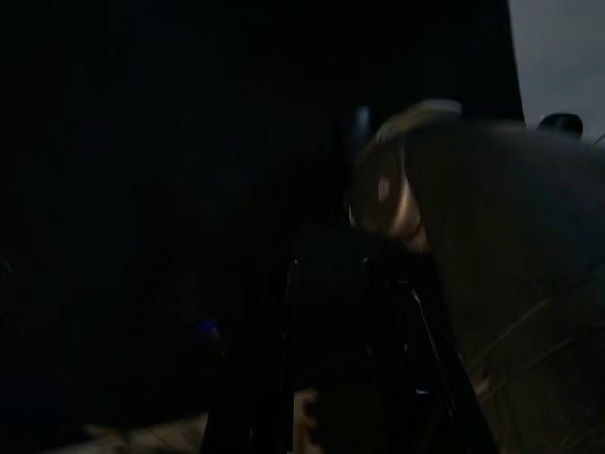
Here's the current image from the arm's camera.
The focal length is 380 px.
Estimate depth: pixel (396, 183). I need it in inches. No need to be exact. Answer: Approximately 10 in.
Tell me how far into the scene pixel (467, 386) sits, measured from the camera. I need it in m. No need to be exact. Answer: I'd say 0.07 m.
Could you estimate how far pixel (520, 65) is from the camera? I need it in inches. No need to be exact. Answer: It's about 23 in away.
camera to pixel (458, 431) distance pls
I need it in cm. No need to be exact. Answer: Estimated at 6 cm.
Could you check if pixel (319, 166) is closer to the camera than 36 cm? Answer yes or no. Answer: No
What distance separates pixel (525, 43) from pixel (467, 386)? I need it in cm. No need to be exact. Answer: Best guess: 66 cm.
